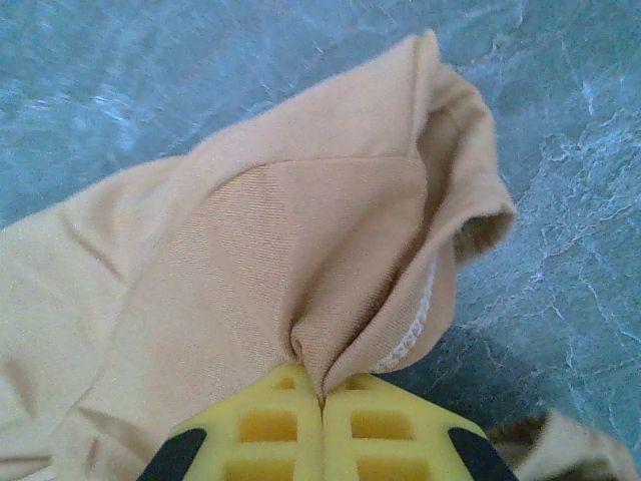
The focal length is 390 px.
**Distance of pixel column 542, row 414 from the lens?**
around 15.3 cm

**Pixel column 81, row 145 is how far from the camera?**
around 17.4 cm

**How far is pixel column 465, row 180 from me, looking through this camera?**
around 12.4 cm

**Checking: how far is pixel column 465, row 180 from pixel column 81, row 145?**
around 16.3 cm

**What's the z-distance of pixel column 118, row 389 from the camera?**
around 16.4 cm

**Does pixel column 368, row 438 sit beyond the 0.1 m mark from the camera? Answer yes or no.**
no

